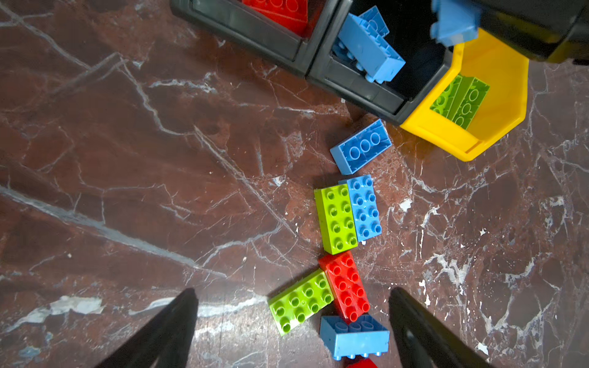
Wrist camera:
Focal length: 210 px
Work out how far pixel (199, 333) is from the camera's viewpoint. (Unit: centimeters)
Maybe 18.3 centimeters.

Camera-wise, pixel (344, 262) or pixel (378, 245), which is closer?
Pixel (344, 262) is closest.

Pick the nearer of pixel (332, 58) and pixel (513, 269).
Pixel (332, 58) is nearer the lens.

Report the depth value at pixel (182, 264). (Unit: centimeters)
It's 18.2 centimeters away.

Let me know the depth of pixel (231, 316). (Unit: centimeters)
19.3 centimeters.

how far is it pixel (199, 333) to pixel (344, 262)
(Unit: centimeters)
Best guess: 14.7 centimeters.

